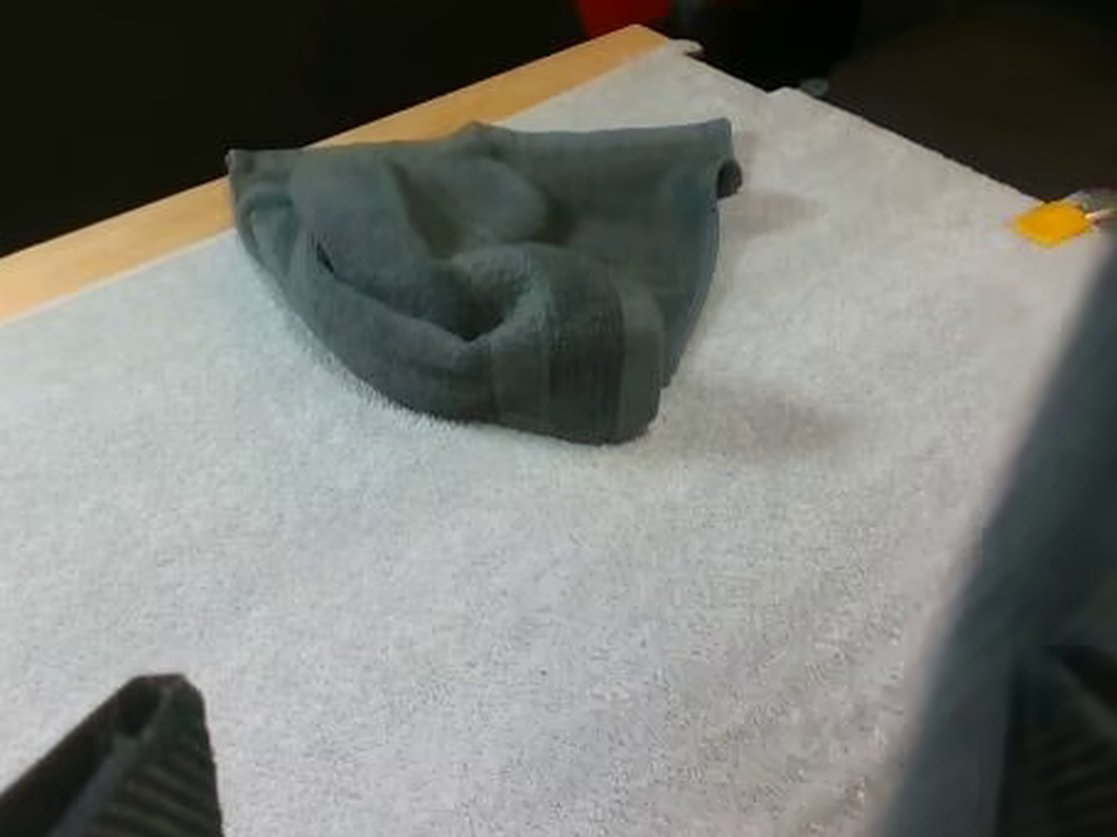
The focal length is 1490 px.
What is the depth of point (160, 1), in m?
1.121
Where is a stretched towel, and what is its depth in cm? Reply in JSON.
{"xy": [506, 278], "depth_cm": 61.2}
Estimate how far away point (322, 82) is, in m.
1.264
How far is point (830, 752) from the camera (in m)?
0.505
